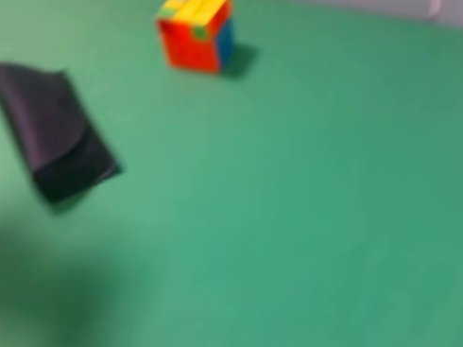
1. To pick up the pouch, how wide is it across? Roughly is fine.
Roughly 7 centimetres
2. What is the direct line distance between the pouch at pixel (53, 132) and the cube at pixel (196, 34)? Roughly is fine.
Roughly 17 centimetres
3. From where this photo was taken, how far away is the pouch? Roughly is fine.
Roughly 50 centimetres
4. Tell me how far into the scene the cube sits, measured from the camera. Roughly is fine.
Roughly 57 centimetres
